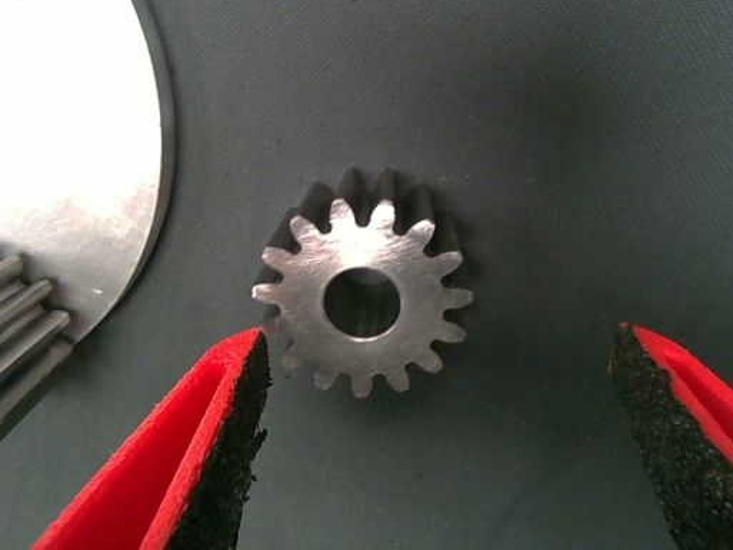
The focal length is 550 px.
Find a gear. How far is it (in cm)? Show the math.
Location: (357, 293)
Opposite edges: (326, 187), (399, 390)
Apparent size = sqrt((399 - 326)**2 + (390 - 187)**2) = 216 px
Actual size ~ 4.6 cm
Depth = focal length * actual size / apparent size = 550 * 4.6 / 216 = 11.7 cm
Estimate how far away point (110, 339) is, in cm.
13.4
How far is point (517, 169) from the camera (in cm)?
12.0
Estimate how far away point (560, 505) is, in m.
0.148
